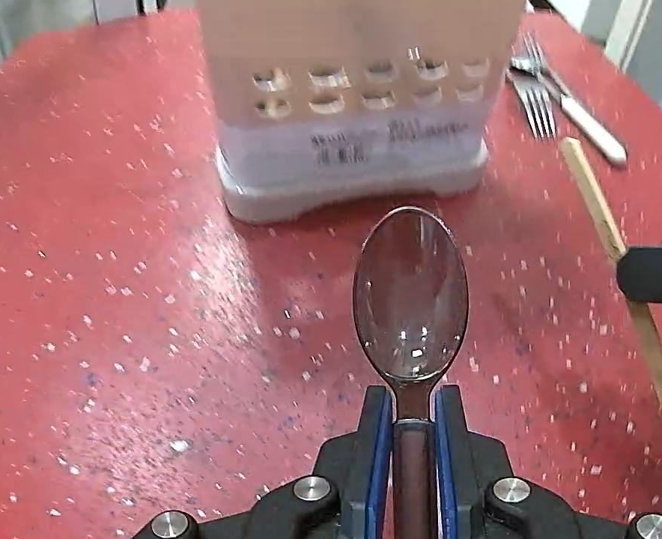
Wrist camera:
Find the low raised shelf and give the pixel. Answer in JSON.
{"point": null}

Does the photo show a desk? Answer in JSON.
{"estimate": true}

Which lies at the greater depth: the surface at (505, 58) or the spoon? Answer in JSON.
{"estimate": "surface at (505, 58)"}

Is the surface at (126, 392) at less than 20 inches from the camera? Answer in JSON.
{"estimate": true}

